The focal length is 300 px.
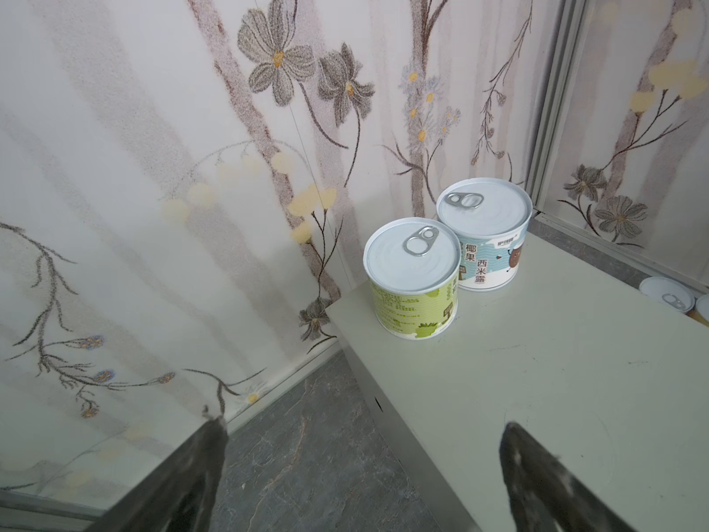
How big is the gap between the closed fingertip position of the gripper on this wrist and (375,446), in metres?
0.493

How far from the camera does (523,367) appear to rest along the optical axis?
0.708ft

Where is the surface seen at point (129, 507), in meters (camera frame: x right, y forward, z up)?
(-0.046, 0.062, -0.046)

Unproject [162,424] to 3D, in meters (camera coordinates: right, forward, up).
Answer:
(-0.345, 0.548, -0.268)

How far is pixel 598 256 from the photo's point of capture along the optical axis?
2.216 ft

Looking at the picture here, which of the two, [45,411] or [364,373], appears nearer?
[364,373]

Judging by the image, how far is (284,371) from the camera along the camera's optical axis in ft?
2.150

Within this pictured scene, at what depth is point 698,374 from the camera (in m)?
0.189

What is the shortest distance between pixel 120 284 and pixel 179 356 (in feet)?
0.513

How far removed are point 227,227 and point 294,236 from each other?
0.362 feet

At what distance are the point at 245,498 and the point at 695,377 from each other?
603 mm

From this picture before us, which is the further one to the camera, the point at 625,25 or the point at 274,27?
the point at 625,25

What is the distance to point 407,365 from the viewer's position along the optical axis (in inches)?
9.29

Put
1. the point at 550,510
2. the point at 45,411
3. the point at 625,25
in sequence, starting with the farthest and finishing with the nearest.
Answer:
the point at 625,25, the point at 45,411, the point at 550,510

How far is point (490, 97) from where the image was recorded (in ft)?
1.999

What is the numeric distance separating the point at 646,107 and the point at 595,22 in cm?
18.5

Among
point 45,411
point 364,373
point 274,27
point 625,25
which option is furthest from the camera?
point 625,25

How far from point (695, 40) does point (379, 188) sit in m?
0.566

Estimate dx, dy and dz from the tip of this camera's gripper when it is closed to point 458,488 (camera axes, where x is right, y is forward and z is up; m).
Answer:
(0.062, 0.085, -0.076)

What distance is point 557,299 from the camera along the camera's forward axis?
0.801 ft

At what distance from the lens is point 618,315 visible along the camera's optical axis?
22.4 centimetres

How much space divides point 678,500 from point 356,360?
8.26 inches

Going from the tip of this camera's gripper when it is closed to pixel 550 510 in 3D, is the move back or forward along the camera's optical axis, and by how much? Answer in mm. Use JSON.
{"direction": "back", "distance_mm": 25}

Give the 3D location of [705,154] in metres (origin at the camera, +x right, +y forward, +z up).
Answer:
(0.646, 0.525, 0.192)

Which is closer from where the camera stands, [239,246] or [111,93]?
[111,93]

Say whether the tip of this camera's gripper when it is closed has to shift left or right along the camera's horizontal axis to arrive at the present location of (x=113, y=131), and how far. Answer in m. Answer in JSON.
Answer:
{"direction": "left", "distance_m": 0.258}

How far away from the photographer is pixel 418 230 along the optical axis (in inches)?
9.58
